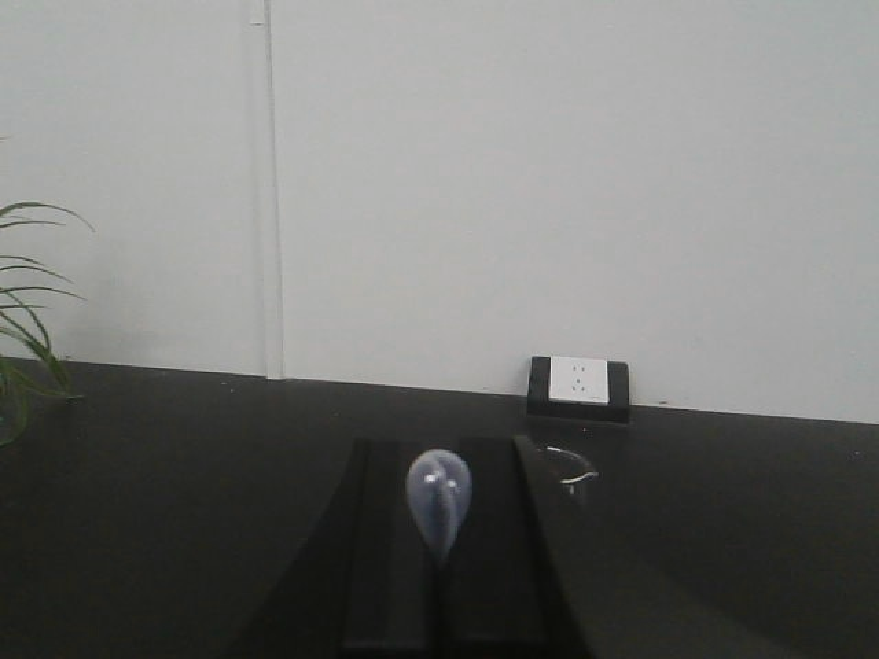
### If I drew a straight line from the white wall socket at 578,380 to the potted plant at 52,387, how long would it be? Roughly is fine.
809 mm

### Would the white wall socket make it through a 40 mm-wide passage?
No

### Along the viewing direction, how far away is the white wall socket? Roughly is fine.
1021 mm

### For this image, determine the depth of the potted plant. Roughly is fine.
1056 mm

